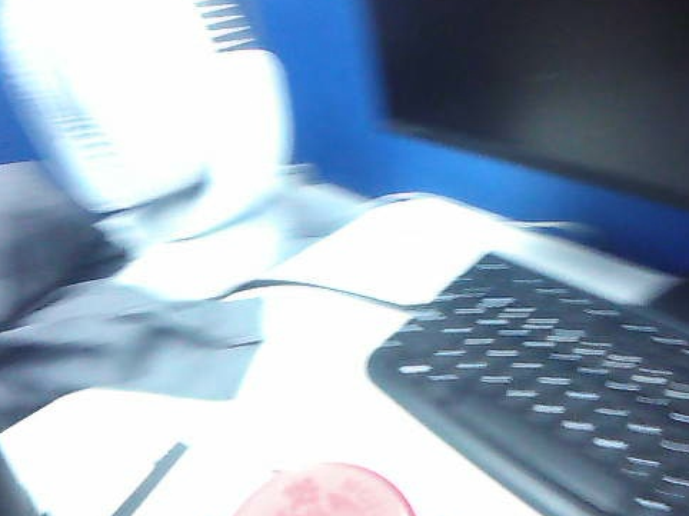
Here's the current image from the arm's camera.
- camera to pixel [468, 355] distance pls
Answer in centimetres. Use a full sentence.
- In this image, the depth of pixel [468, 355] is roughly 41.7 centimeters.
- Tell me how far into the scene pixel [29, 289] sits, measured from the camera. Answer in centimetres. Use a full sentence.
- Pixel [29, 289] lies at roughly 51.8 centimeters from the camera.
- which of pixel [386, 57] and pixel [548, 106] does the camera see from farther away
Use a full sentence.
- Measured from the camera, the farther of pixel [386, 57] and pixel [548, 106] is pixel [386, 57].
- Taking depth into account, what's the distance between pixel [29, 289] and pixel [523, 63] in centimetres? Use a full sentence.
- Pixel [29, 289] and pixel [523, 63] are 40.0 centimeters apart.
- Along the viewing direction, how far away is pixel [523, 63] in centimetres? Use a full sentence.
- Pixel [523, 63] is at a depth of 35.7 centimeters.
